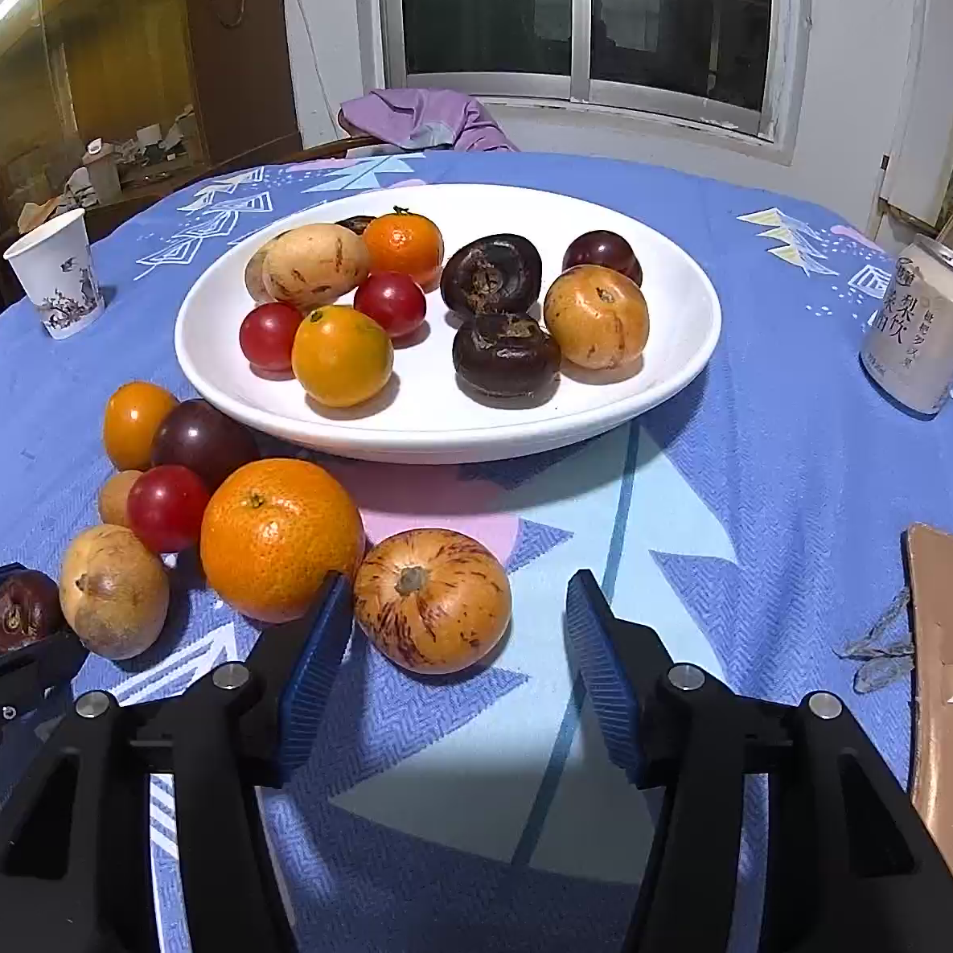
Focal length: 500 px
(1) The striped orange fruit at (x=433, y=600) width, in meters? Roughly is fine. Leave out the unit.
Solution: 0.04
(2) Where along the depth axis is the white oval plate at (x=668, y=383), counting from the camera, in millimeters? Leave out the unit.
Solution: 151
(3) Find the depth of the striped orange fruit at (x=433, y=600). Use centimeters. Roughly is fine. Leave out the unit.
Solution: 11
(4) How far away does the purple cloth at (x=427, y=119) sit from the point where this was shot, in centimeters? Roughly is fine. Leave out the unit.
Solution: 89
